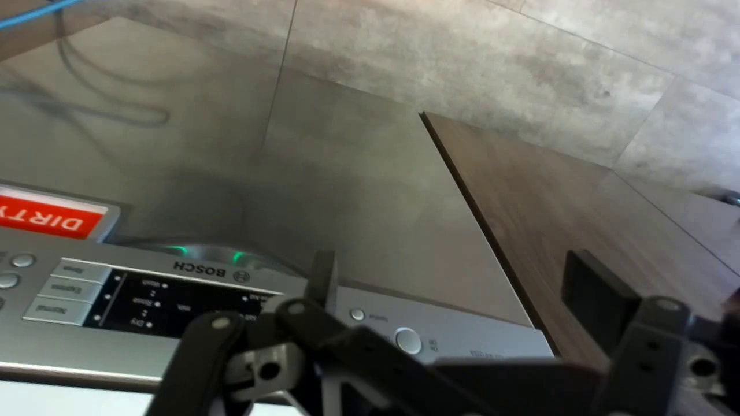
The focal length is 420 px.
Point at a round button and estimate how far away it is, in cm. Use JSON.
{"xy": [409, 341], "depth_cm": 31.9}
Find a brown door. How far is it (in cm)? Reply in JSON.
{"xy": [537, 203], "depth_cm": 68.0}
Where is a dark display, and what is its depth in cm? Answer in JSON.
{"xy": [185, 297], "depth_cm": 27.9}
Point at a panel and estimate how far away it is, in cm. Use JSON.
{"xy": [133, 349], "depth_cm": 24.3}
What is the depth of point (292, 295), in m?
0.310
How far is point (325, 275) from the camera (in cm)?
13.4
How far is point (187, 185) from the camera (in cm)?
40.5
